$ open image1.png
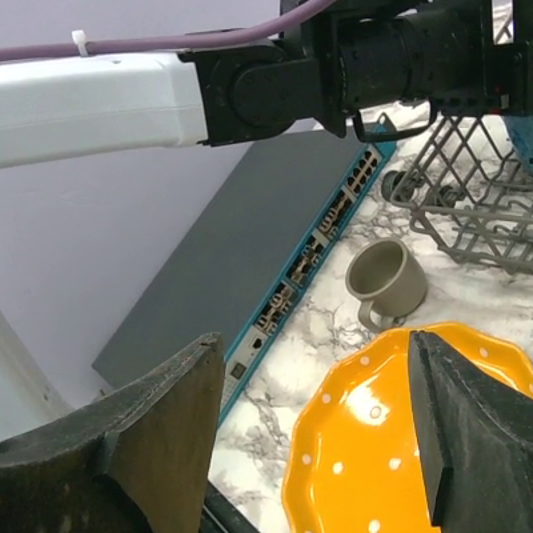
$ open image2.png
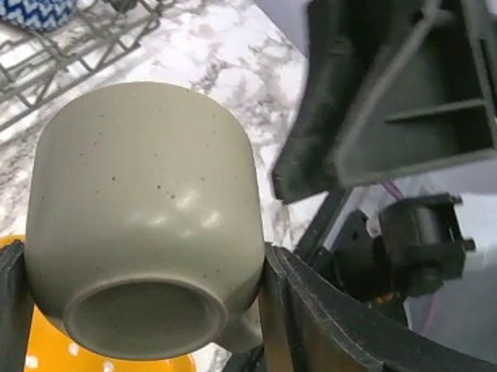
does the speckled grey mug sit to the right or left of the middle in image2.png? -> left
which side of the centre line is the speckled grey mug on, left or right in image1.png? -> right
